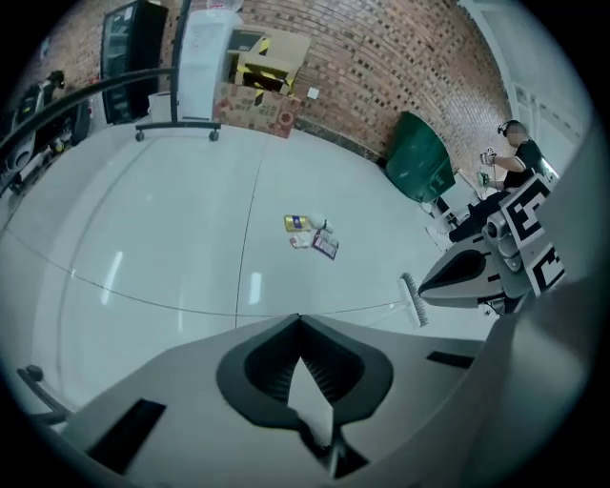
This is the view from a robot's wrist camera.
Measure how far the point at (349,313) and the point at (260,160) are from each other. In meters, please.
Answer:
about 0.771m
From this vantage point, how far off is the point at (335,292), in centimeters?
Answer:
about 42.9cm
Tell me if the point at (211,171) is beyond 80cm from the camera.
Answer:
no
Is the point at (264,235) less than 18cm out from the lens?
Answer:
no
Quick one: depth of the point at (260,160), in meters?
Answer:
about 0.664m
